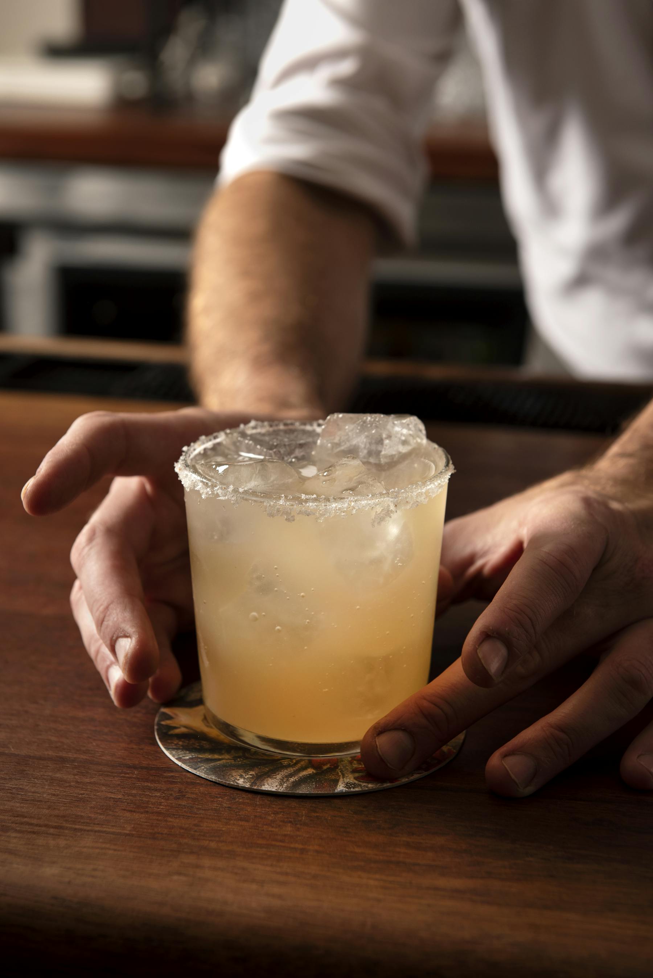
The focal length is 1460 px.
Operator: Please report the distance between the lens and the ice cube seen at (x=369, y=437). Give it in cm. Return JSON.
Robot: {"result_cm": 49.4}
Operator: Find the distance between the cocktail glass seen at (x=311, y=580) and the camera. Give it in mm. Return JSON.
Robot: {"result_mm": 443}
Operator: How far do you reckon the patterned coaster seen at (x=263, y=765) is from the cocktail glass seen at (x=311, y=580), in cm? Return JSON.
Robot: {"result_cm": 6.0}
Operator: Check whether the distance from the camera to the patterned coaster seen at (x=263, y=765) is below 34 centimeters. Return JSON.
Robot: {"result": false}
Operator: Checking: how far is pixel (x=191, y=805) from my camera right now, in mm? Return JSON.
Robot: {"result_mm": 432}
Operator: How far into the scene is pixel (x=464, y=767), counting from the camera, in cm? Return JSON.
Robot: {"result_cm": 45.6}
